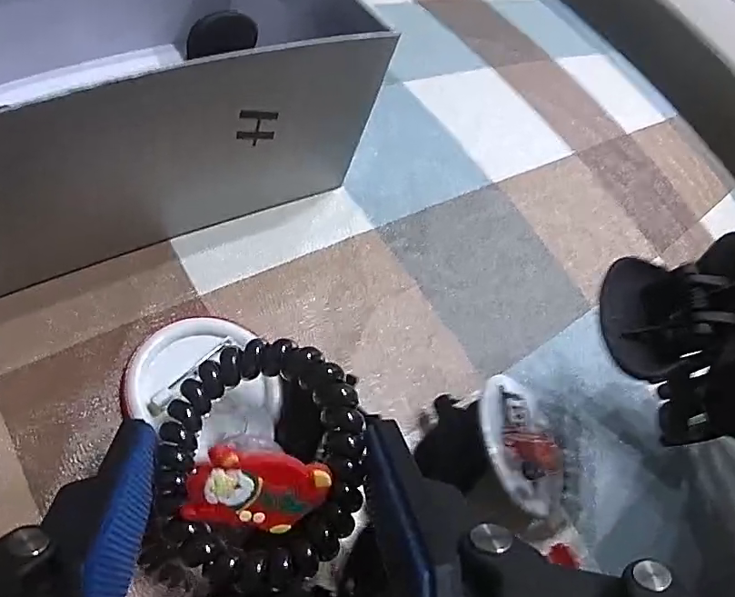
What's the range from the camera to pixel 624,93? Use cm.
31.6 centimetres

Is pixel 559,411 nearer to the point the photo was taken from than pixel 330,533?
nope

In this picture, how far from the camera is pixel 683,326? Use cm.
10.4 centimetres

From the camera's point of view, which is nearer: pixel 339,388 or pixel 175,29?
pixel 339,388

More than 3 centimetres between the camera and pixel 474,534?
yep

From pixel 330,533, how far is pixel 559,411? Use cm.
9.5 centimetres

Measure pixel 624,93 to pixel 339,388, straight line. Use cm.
30.0 centimetres

